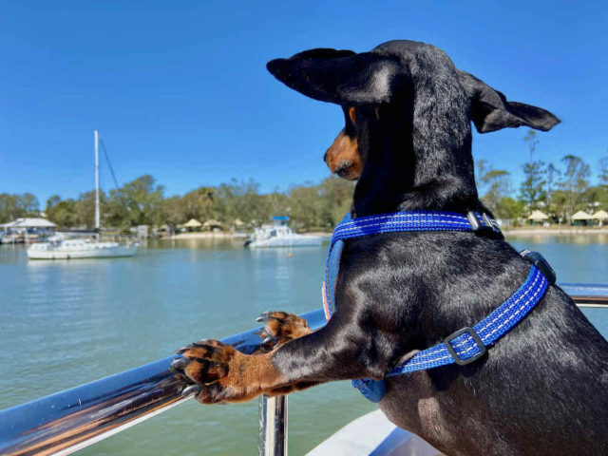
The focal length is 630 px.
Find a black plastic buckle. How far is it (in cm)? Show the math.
Location: (475, 339)
Edges: (444, 341), (486, 350)
Size in the image = sqrt((486 - 444)^2 + (350 - 341)^2) = 43 px
True size ≈ 3.4 cm
Depth = focal length * true size / size in the image = 630 * 3.4 / 43 = 49.8 cm
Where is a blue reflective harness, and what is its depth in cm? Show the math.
Location: (462, 338)
Edges: (329, 253), (522, 317)
Size in the image = sqrt((522 - 329)^2 + (317 - 253)^2) = 203 px
True size ≈ 16.9 cm
Depth = focal length * true size / size in the image = 630 * 16.9 / 203 = 52.4 cm
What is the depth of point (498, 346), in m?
0.496
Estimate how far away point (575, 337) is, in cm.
50.1
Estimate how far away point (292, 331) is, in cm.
62.0
